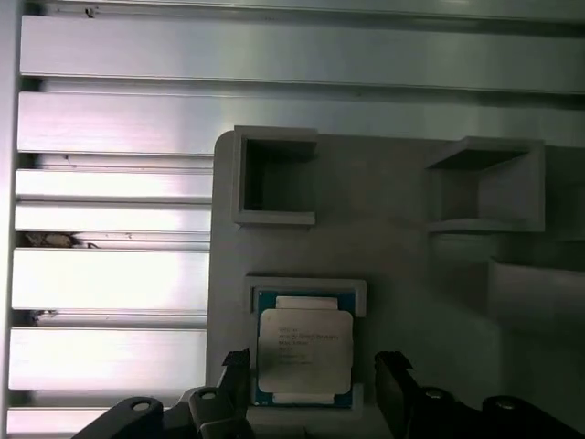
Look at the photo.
- Estimate how far from the lens the cpu located at column 303, row 344 is. (Unit: cm) Tell me briefly.
- 16.5 cm.
- What distance separates the surface at column 473, row 85 from the camera (cm)? Tell me briefly.
- I'd say 19.2 cm.
- Camera distance of the fixture located at column 411, row 301 (cm)? Tell me briefly.
- Looks like 18.1 cm.
- Between the cpu located at column 303, row 344 and the fixture located at column 411, row 301, how far is it (cm)? Tell me briefly.
- 5.9 cm or so.
- what depth is the surface at column 266, row 363 at
(Unit: cm) Tell me briefly.
- Depth: 16.4 cm.
- Check whether the distance from the camera to the surface at column 38, row 47 exceeds 10 cm. Reply YES or NO.
- YES.
- depth of the surface at column 323, row 25
(Unit: cm) Tell me briefly.
- Maybe 19.2 cm.
